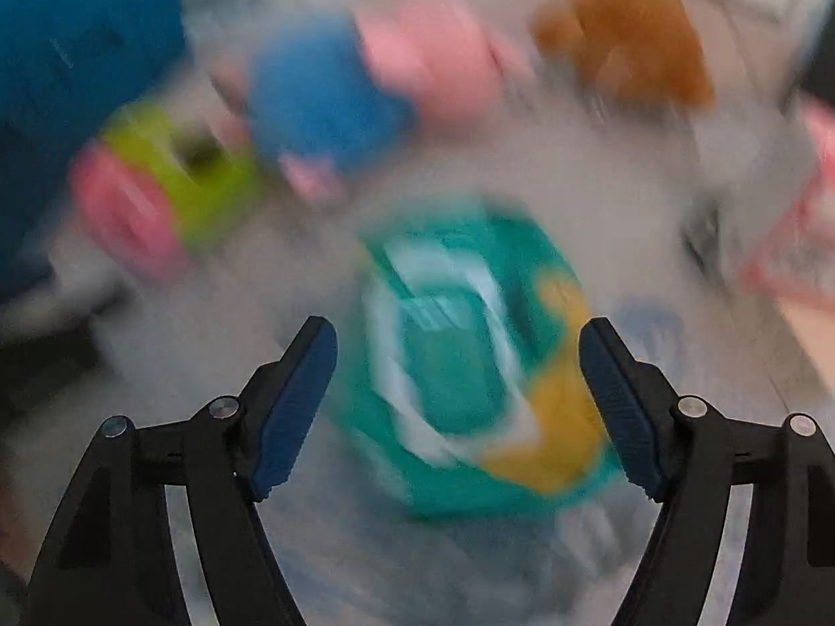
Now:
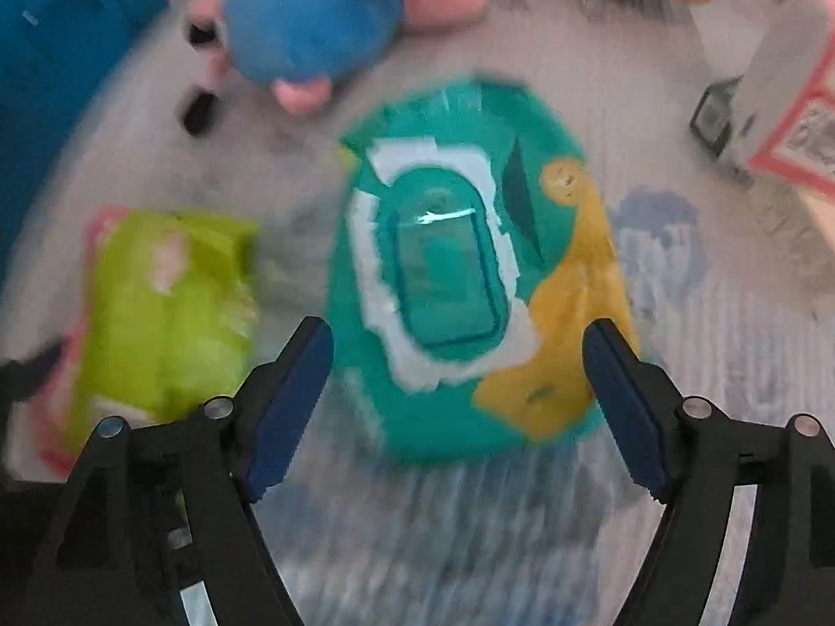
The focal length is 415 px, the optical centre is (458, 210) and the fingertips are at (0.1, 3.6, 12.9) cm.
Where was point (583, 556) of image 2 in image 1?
[559, 622]
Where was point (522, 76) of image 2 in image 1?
[527, 186]
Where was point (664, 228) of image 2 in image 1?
[651, 330]
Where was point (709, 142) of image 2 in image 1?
[698, 251]
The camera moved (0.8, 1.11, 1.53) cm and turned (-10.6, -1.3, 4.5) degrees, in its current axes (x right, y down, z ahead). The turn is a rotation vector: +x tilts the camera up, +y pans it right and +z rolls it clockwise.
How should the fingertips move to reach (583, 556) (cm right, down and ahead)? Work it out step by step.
Match in image 1: (559, 622)
Lens distortion: too large to triangulate
Depth ≈ 10.8 cm
Right of the camera ≈ 4.6 cm
Down from the camera ≈ 12.8 cm
Offset = (right, down, depth) - fingertips = (4.6, 12.8, 10.8) - (0.1, 3.6, 12.9) = (4.5, 9.2, -2.1) cm
Between the fingers? no
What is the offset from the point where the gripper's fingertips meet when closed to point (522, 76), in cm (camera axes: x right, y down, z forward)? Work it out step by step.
Match in image 1: (527, 186)
Lens distortion: too large to triangulate
Depth ≈ 23.4 cm
Right of the camera ≈ 3.7 cm
Down from the camera ≈ -7.9 cm
Offset = (right, down, depth) - fingertips = (3.7, -7.9, 23.4) - (0.1, 3.6, 12.9) = (3.6, -11.5, 10.5) cm
Between the fingers? no
